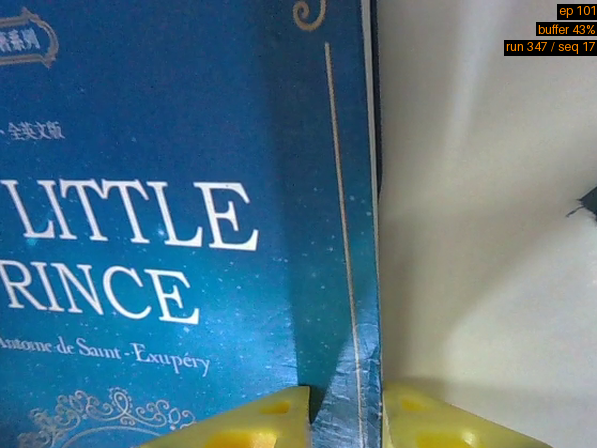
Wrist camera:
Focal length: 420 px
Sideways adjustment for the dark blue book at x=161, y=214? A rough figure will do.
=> 3 centimeters to the left
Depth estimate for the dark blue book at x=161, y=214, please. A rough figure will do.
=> 8 centimeters
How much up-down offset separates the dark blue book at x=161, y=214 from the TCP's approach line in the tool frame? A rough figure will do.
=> 5 centimeters up
